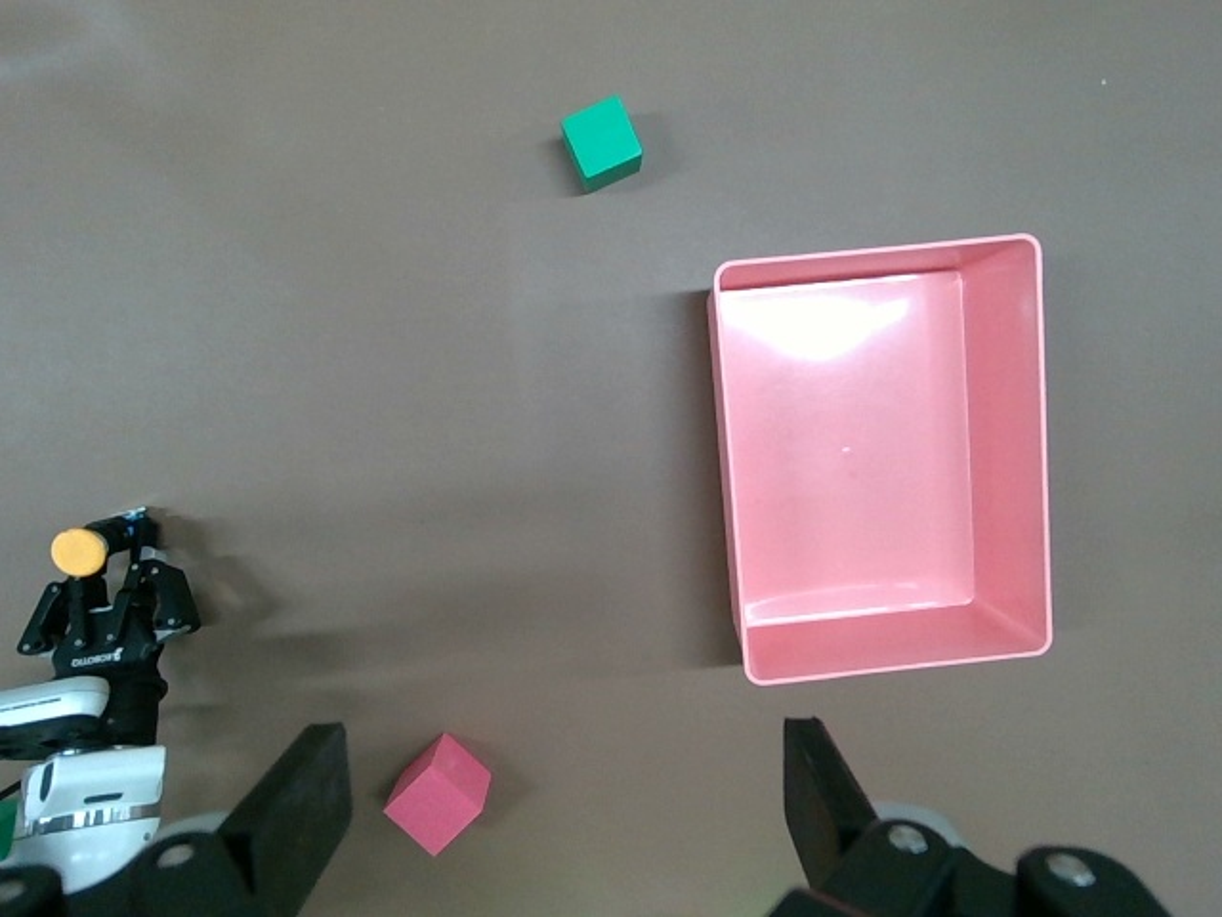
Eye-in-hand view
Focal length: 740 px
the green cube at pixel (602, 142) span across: 54 mm
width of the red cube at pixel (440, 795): 82 mm
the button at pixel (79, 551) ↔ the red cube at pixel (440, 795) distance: 341 mm
